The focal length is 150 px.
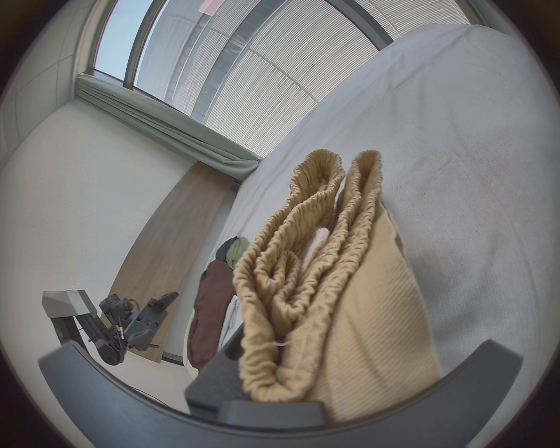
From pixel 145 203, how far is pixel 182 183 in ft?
1.057

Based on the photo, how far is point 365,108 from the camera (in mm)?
314

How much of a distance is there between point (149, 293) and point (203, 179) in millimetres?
945

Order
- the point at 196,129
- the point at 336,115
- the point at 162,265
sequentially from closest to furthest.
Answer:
the point at 336,115 < the point at 162,265 < the point at 196,129

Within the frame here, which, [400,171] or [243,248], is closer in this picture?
[400,171]

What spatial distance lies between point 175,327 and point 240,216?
28.87 inches

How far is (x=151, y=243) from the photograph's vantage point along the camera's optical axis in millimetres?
749

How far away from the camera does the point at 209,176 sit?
1.229 m

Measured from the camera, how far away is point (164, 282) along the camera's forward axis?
710 mm

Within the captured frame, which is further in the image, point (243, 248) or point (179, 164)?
point (179, 164)

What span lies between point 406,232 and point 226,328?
0.446 meters

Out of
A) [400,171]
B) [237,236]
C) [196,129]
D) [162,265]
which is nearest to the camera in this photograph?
[400,171]

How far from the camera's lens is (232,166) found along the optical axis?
119.0cm

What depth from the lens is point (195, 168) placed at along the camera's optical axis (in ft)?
3.864

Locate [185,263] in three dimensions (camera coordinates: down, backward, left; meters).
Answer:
(0.242, -0.835, 0.584)

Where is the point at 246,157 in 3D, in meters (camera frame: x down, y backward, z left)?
(-0.567, -1.201, 0.277)

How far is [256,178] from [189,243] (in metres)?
0.619

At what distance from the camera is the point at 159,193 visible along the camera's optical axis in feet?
3.011

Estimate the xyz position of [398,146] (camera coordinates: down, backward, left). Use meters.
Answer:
(-0.126, -0.187, -0.192)

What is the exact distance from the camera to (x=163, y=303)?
24.8 centimetres

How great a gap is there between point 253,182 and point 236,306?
786mm

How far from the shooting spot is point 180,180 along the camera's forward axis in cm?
104.4

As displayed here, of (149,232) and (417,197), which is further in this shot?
(149,232)
